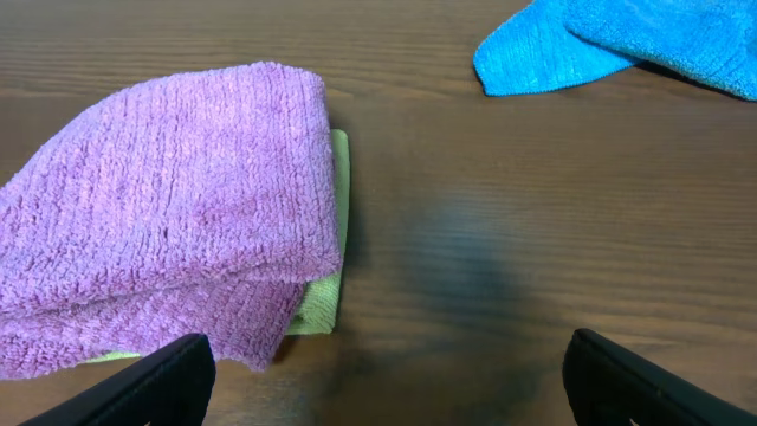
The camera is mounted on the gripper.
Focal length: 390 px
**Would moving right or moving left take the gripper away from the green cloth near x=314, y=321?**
right

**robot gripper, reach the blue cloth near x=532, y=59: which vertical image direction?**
up

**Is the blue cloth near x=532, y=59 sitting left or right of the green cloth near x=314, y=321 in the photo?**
right

